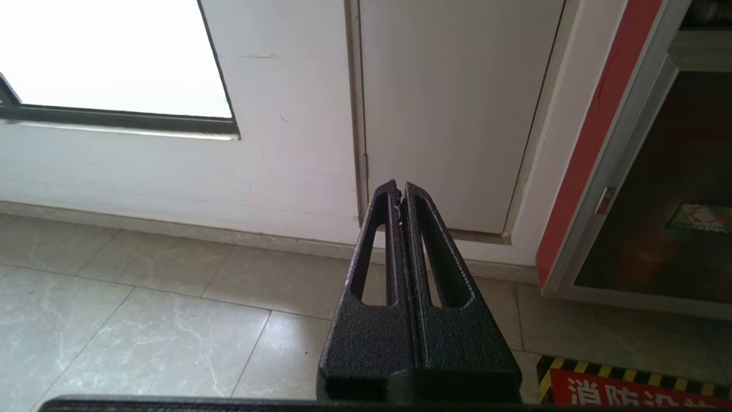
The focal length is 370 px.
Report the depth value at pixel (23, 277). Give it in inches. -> 61 in
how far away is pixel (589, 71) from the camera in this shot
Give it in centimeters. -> 92 cm
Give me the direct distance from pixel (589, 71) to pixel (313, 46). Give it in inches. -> 28 in
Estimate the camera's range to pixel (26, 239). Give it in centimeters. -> 171 cm
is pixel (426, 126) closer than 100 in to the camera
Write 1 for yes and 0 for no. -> 1
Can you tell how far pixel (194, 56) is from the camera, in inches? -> 47 in
